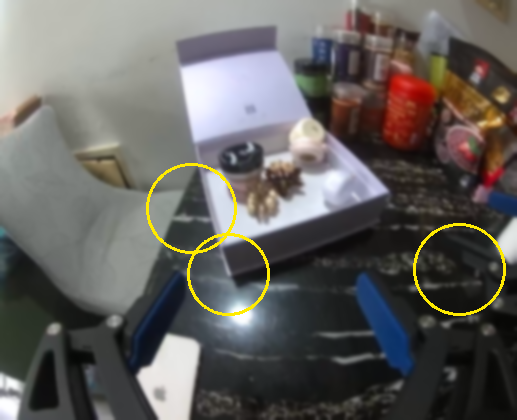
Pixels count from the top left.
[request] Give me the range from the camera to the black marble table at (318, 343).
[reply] 8.6 inches
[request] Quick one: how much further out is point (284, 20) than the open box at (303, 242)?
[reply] 6.2 inches
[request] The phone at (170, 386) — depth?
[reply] 7.4 inches
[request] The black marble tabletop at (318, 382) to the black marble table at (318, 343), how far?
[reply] 1.7 inches
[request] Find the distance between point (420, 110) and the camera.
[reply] 14.3 inches
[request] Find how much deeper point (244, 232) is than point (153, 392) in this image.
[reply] 5.8 inches
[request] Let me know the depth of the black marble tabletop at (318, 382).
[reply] 7.4 inches
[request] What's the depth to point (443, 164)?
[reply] 15.0 inches
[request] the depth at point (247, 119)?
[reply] 16.2 inches
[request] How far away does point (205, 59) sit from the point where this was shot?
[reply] 17.4 inches
